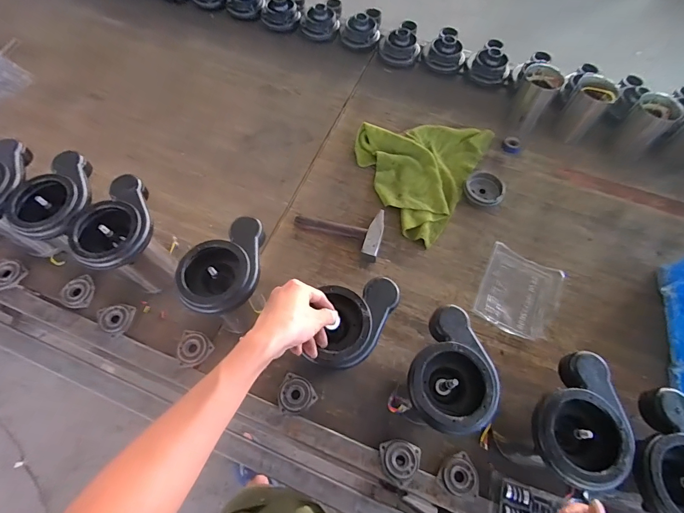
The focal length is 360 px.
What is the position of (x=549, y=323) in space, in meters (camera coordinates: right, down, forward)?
(0.413, 0.134, 0.723)

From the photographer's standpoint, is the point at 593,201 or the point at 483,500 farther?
the point at 593,201

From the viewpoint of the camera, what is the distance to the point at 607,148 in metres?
0.98

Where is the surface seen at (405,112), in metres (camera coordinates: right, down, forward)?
(0.175, -0.399, 1.007)

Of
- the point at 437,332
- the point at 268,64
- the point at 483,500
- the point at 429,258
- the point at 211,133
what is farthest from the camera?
the point at 268,64

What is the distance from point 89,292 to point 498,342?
32.58 inches

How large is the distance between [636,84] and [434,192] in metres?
0.70

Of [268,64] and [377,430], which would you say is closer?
[377,430]

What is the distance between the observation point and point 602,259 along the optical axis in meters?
0.80

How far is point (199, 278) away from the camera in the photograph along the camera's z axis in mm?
592

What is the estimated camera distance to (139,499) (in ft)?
1.03

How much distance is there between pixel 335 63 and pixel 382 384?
3.038 feet

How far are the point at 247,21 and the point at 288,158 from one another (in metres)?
0.61

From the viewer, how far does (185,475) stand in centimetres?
34.9

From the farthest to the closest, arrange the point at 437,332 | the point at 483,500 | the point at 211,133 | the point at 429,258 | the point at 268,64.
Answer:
the point at 268,64 > the point at 211,133 > the point at 429,258 > the point at 483,500 > the point at 437,332

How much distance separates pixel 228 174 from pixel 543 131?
0.85 metres

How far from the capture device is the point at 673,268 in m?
0.78

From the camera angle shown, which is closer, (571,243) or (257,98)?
(571,243)

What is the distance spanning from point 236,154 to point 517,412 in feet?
2.82

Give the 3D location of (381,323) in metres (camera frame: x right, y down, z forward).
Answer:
(0.058, 0.099, 0.533)

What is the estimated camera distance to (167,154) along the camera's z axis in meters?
0.95

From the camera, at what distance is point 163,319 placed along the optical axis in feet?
2.33

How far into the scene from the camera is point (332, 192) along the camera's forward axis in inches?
34.03
